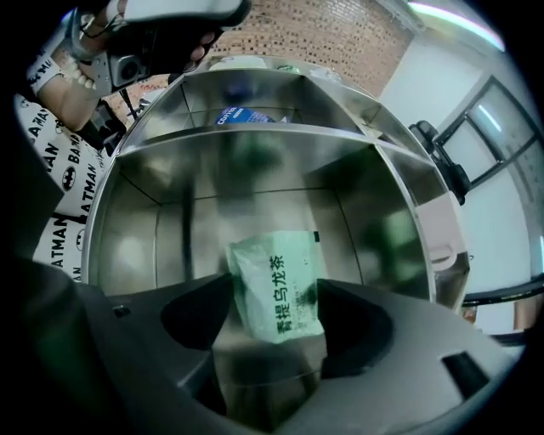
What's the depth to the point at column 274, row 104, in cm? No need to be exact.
22
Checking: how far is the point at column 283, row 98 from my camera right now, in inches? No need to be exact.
8
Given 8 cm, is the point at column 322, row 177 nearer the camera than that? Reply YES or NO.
NO
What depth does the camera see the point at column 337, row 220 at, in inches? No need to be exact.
6
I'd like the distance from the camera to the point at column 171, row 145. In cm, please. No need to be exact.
7
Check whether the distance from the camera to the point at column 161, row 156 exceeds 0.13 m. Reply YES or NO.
NO
